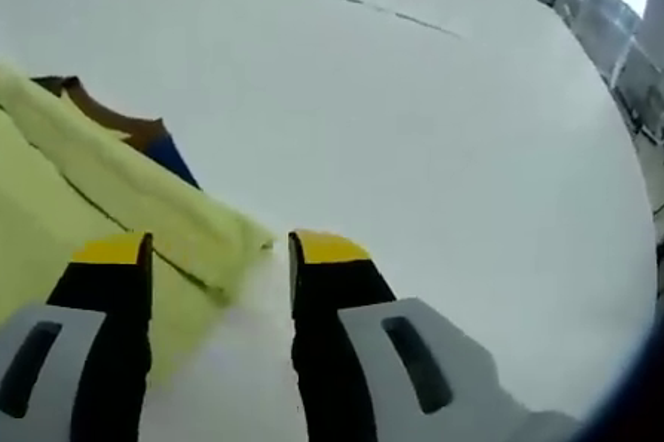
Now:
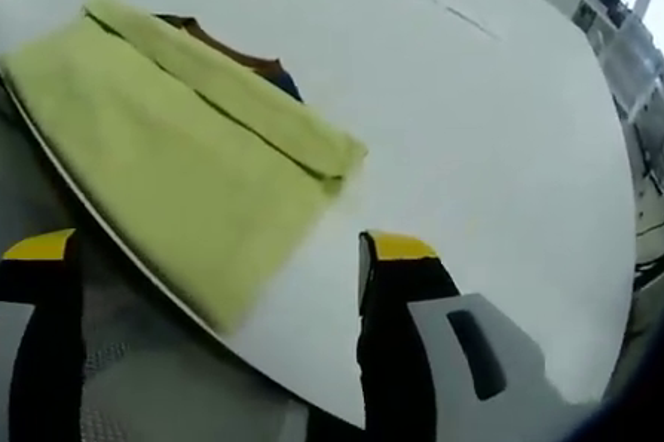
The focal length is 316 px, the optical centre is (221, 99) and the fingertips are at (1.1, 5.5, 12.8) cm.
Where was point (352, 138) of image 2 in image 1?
[249, 223]
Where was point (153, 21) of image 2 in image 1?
[28, 88]
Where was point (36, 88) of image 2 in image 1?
out of view
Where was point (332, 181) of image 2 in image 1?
[217, 292]
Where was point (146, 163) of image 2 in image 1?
[1, 266]
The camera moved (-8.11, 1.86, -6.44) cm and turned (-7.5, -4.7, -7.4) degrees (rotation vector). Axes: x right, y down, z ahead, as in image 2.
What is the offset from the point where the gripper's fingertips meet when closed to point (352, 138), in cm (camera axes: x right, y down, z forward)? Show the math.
Match in image 1: (249, 223)
Lens distortion: too large to triangulate
Depth by eye ≈ 23.3 cm
Right of the camera ≈ 10.4 cm
Down from the camera ≈ 3.1 cm
Offset = (right, down, depth) - fingertips = (10.4, 3.1, 23.3) - (1.1, 5.5, 12.8) = (9.3, -2.4, 10.5) cm
Would the fingertips close on that exact spot? no
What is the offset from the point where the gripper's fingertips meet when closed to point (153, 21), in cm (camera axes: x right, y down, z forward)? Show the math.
Match in image 1: (28, 88)
Lens distortion: too large to triangulate
Depth by eye ≈ 33.4 cm
Right of the camera ≈ -7.4 cm
Down from the camera ≈ -8.6 cm
Offset = (right, down, depth) - fingertips = (-7.4, -8.6, 33.4) - (1.1, 5.5, 12.8) = (-8.5, -14.1, 20.6) cm
Would the fingertips close on that exact spot? no
